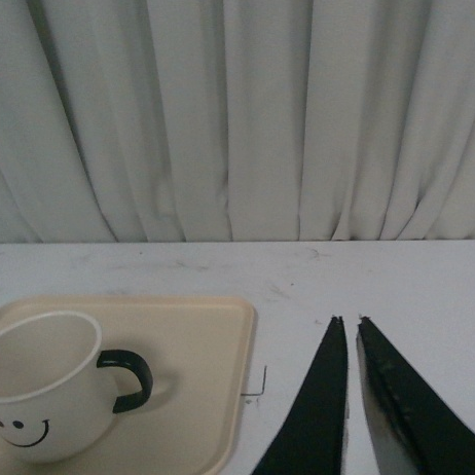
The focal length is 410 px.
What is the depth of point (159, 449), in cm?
33.6
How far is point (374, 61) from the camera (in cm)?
45.4
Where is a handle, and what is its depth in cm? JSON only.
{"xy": [126, 359], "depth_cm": 32.1}
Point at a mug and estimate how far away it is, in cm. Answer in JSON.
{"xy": [63, 393], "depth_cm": 28.8}
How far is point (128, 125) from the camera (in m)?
0.479
